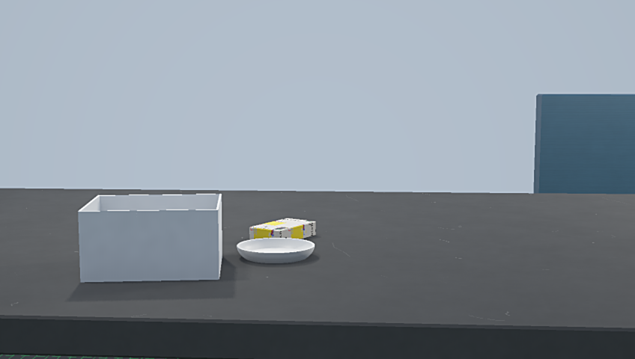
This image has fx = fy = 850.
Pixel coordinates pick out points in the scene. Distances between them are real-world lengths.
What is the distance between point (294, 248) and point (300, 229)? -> 2.4 in.
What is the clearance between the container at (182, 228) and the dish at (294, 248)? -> 0.6 in.
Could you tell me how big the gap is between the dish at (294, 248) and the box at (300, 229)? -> 0.7 in.
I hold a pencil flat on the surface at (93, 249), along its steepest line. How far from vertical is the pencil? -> 0°.
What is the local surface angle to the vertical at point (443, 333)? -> 0°.
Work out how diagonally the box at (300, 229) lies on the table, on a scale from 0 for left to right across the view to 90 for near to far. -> 57°.
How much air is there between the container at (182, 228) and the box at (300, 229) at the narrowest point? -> 2.8 in.
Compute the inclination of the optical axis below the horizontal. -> 7°.
